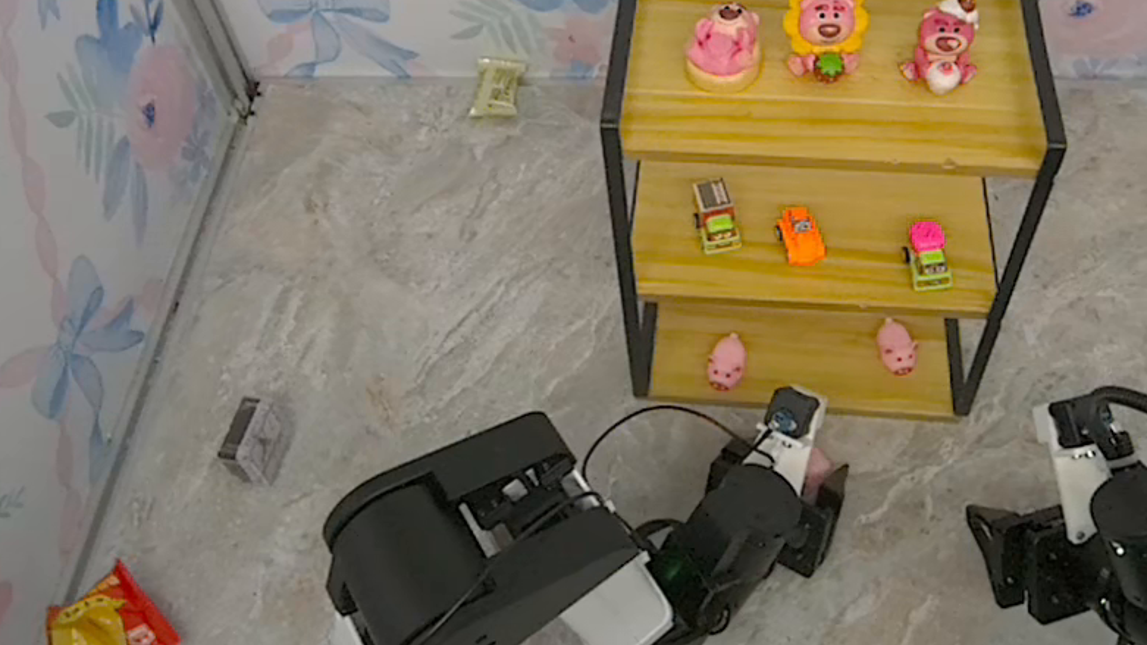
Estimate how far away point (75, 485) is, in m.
0.960
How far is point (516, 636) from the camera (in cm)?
51.9
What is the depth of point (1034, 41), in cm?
74.6
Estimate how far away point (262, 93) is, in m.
1.248
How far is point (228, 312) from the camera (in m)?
1.046
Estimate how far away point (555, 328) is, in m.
1.032
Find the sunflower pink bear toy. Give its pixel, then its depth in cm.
(826, 19), 72.1 cm
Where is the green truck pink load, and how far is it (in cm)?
(928, 251), 83.5 cm
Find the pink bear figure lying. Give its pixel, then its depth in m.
(943, 46), 0.716 m
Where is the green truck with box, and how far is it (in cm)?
(713, 202), 85.5 cm
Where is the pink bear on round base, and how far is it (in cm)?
(727, 52), 72.8 cm
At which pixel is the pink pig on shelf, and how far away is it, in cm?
(898, 353), 97.6 cm
